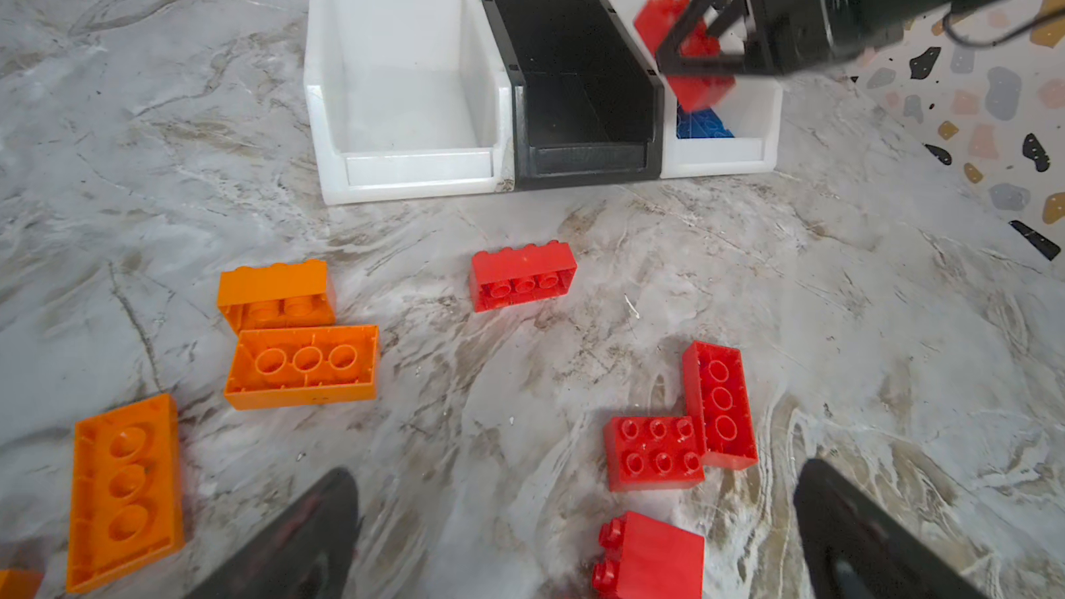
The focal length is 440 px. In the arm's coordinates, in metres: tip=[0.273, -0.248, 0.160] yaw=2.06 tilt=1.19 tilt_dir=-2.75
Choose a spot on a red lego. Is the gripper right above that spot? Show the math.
Red lego: at (717, 400)
Where the gripper would land: (494, 585)
Gap right in the picture ≈ 0.124 m
Gap up in the picture ≈ 0.086 m
Picture right, in the arm's axes = (cos(yaw), sin(yaw)) = (cos(2.06), sin(2.06)) = (-0.470, 0.883)
Picture up, in the arm's axes = (-sin(yaw), cos(yaw)) = (-0.883, -0.470)
Move = gap right × picture right + gap up × picture up = 0.124 × (-0.470, 0.883) + 0.086 × (-0.883, -0.470) = (-0.134, 0.069) m
Target = tip + move = (0.273, -0.248) + (-0.134, 0.069) = (0.139, -0.179) m
Length of the move = √((-0.134)² + 0.069²) = 0.151 m
Lined up (within 0.02 m)? 0.151 ≥ 0.02, so no
